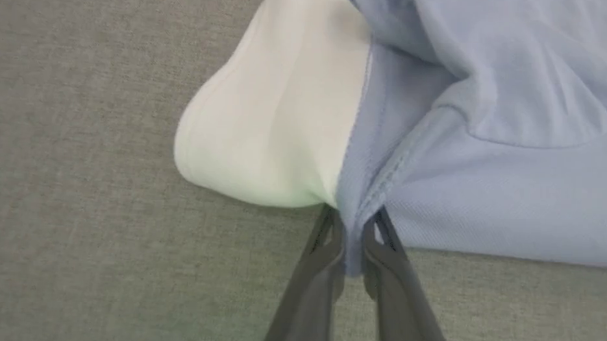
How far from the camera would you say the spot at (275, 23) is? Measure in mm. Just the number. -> 162
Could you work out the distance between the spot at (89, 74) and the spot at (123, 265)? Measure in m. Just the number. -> 0.090
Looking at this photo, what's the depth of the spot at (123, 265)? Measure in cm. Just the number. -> 13.1
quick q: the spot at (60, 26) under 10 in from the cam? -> Yes
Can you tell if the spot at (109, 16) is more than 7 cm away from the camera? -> Yes
